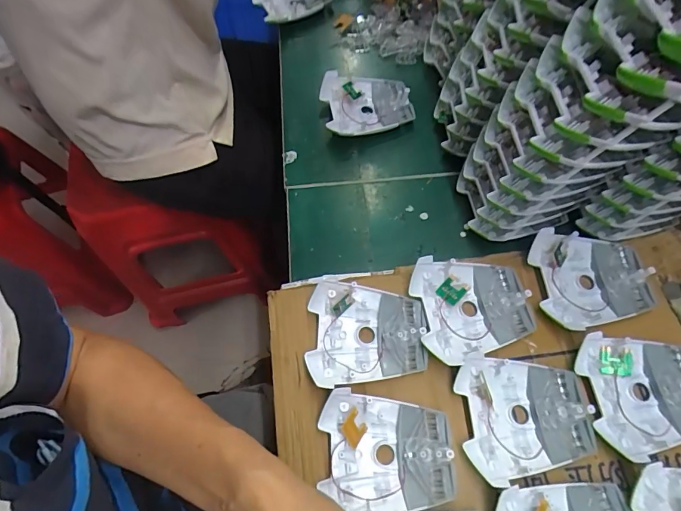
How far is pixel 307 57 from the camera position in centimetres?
55.0

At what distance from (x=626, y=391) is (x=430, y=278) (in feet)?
0.643

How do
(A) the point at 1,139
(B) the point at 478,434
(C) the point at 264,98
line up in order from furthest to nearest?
(A) the point at 1,139 → (C) the point at 264,98 → (B) the point at 478,434

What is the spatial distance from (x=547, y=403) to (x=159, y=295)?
87.0 centimetres

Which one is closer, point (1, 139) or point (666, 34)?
point (666, 34)

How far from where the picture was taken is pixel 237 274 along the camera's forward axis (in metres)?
0.981

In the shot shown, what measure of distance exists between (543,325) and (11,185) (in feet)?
3.443

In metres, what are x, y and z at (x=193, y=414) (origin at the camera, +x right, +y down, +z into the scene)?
(-0.106, 0.115, 0.294)

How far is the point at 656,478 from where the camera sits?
0.323 metres

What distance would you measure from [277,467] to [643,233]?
0.431m

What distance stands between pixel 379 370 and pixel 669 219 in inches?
13.28

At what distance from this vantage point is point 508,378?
1.203ft

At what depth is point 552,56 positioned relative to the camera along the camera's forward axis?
1.055ft

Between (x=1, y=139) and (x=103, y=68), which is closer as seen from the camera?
(x=103, y=68)

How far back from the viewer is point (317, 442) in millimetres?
349

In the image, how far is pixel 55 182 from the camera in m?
1.065

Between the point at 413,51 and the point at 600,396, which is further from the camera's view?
the point at 413,51

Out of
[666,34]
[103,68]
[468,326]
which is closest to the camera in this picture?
[666,34]

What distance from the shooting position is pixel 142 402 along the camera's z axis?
0.985 ft

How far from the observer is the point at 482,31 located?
0.411 metres

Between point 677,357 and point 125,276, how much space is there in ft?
3.069

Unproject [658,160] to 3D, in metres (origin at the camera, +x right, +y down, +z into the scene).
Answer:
(0.274, -0.082, 0.352)

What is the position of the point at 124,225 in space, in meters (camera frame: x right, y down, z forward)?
(-0.402, -0.055, 0.757)
